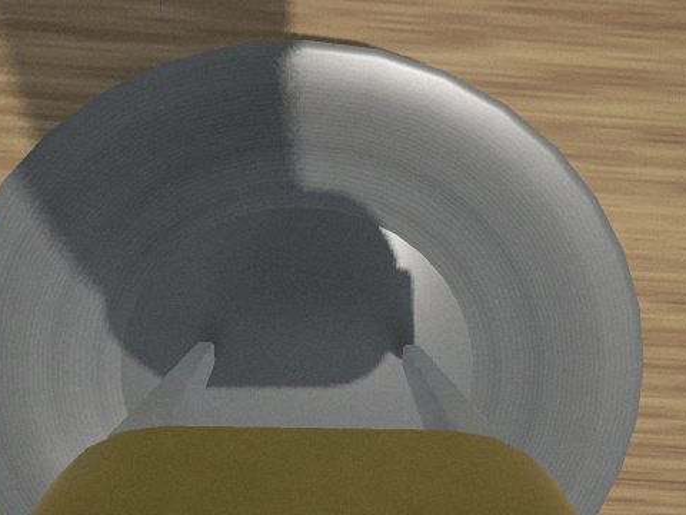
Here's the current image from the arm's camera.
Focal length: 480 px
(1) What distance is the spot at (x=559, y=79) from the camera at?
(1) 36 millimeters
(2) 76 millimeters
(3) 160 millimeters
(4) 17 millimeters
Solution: (3)
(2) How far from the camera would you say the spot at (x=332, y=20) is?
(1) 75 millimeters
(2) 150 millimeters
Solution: (2)
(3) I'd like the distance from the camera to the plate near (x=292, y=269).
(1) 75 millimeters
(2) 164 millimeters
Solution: (2)
